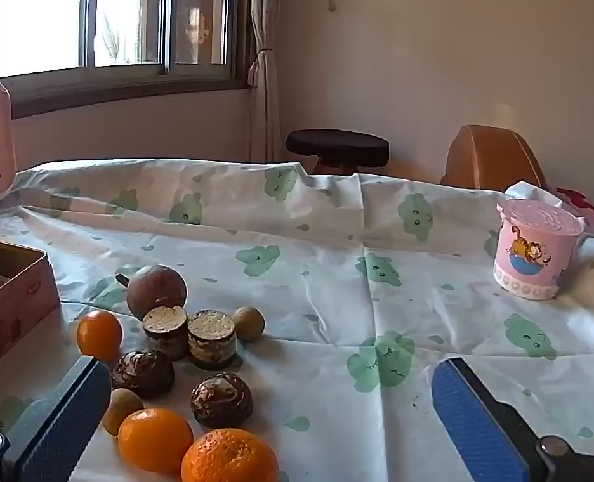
Q: Compute the depth of pixel (179,133) in camera coordinates. Tell me briefly.
A: Roughly 190.0 cm from the viewpoint.
Q: Estimate depth: pixel (178,155). Tell me briefly.
A: I'd estimate 192.5 cm.
Q: does pixel (447,369) sit closer to the lens than pixel (404,202) does
A: yep
Q: What's the 3D distance pixel (179,133) to pixel (447,369)? Tell me briefly.
A: That's roughly 200.1 cm.
